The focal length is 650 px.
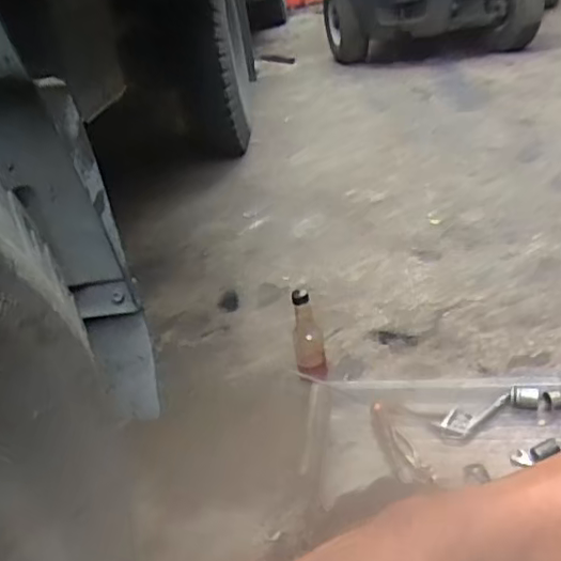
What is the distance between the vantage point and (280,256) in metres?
1.625

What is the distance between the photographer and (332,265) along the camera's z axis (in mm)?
1522

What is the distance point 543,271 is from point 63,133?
3.850 feet

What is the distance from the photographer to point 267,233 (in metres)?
1.762

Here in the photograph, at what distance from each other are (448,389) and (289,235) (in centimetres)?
74.3

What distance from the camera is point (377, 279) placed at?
4.788ft

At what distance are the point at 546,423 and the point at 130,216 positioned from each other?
1.294 m

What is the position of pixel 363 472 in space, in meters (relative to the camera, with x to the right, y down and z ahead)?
(0.125, 0.288, 0.970)

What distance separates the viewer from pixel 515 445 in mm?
976

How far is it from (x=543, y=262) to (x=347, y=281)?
1.433ft

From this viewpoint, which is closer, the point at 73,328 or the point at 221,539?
the point at 73,328

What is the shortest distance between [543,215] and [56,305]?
1.451 meters

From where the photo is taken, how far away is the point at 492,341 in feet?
3.927

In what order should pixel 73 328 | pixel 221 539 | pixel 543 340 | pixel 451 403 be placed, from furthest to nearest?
pixel 543 340 → pixel 451 403 → pixel 221 539 → pixel 73 328

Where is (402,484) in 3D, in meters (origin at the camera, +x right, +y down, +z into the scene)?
(0.177, 0.297, 0.940)

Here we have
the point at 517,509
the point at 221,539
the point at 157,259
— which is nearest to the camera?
the point at 517,509

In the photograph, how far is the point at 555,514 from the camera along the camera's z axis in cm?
29.2

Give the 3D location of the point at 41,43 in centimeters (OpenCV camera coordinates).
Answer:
(-46.9, -46.6, 129.3)

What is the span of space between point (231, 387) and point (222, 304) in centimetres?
31.3

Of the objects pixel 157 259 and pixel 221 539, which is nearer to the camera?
pixel 221 539

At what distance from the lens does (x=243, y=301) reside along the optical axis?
4.829 feet

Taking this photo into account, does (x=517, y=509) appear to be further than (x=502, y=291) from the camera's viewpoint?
No

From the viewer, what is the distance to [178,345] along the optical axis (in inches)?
52.57
